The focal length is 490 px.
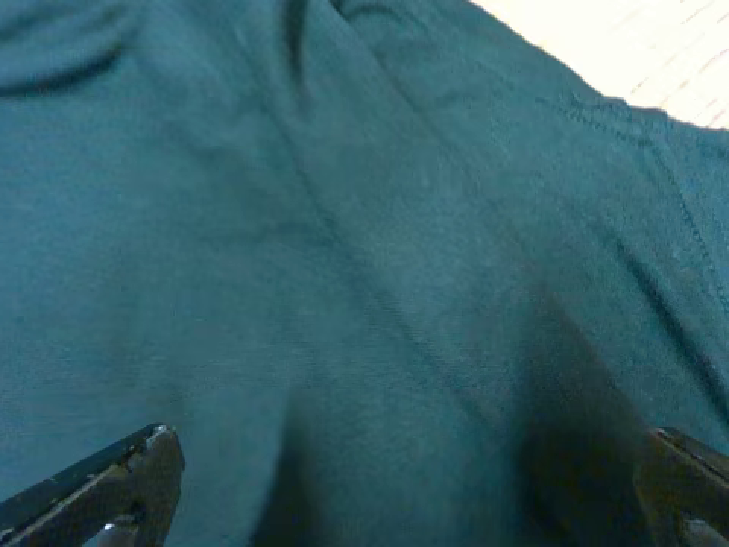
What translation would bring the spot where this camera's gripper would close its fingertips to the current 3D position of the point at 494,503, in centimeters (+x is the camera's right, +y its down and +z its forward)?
(2.8, 2.9, 3.9)

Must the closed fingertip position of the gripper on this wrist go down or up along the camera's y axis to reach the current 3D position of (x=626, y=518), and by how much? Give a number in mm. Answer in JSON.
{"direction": "down", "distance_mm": 31}

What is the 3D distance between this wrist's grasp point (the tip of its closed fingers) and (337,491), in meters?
0.050

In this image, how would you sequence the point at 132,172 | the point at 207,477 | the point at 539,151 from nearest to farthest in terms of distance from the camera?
1. the point at 207,477
2. the point at 539,151
3. the point at 132,172

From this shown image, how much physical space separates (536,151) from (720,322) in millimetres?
78

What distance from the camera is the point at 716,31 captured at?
0.575 feet

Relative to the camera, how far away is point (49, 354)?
162 millimetres

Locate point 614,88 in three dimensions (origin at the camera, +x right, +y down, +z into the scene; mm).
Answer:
(93, -69, 175)

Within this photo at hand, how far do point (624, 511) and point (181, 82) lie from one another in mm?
205

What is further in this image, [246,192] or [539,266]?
[246,192]

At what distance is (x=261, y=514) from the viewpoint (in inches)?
5.33

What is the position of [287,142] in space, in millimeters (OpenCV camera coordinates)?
(-26, -46, 175)

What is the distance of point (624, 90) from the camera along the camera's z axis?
17.4 cm

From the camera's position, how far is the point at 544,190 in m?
0.159

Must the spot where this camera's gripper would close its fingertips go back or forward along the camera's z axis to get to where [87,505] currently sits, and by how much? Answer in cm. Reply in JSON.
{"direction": "back", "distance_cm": 2.2}

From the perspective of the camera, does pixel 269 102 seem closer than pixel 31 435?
No

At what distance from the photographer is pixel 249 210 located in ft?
0.573

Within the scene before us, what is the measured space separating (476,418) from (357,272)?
58mm

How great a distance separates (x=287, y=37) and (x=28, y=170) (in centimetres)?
10.7

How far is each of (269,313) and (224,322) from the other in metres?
0.014

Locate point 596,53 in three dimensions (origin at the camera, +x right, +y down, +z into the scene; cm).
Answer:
(8.9, -8.4, 18.1)

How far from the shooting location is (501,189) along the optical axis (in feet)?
0.536

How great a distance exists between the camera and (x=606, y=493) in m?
0.128

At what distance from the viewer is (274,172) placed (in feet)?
0.579

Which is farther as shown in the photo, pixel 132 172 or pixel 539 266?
pixel 132 172

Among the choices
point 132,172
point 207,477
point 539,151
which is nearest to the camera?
point 207,477

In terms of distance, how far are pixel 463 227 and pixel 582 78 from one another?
0.074 metres
